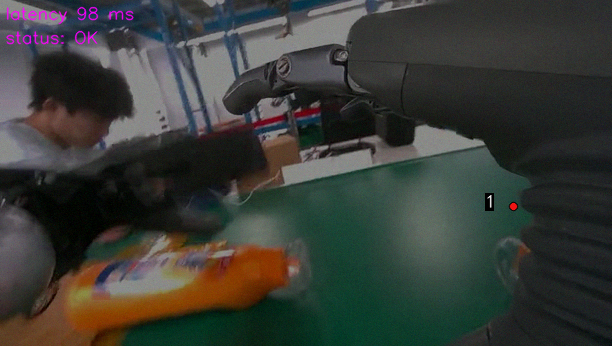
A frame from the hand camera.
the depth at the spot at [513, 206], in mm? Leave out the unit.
452
